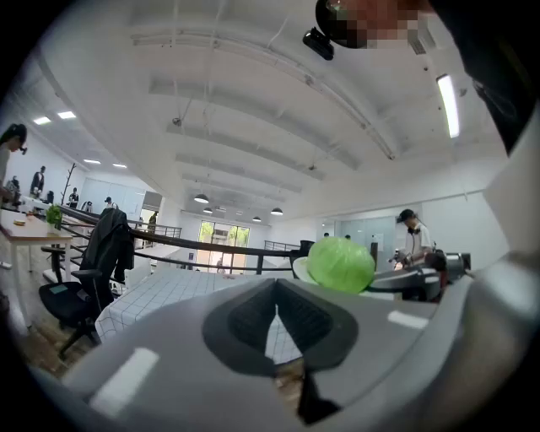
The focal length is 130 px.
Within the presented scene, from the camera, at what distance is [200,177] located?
15.838 feet

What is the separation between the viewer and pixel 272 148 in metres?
3.51

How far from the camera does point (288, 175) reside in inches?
184.41

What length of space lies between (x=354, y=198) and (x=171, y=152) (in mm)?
6202

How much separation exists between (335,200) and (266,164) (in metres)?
2.69

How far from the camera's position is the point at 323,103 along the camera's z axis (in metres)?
1.85

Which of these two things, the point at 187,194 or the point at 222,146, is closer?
the point at 222,146

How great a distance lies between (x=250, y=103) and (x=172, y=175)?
12.894 ft

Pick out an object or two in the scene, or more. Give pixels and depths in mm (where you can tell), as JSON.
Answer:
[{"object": "cabbage", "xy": [340, 265]}, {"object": "grid-cloth table", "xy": [172, 291], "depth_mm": 556}]

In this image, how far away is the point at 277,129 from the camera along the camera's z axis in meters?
2.74

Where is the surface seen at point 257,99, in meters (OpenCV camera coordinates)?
(-0.281, -2.292, 1.960)

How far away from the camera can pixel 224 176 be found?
4.86m

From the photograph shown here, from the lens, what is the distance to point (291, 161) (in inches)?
156.16

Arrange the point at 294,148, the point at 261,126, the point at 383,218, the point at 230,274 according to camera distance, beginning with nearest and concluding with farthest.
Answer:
the point at 230,274 < the point at 261,126 < the point at 294,148 < the point at 383,218

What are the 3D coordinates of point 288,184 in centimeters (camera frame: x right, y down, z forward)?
(69.0, -138.4, 538.0)

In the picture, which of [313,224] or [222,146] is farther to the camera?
[313,224]

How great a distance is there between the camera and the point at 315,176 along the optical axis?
443.2 cm

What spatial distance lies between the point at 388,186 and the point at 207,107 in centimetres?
476.2
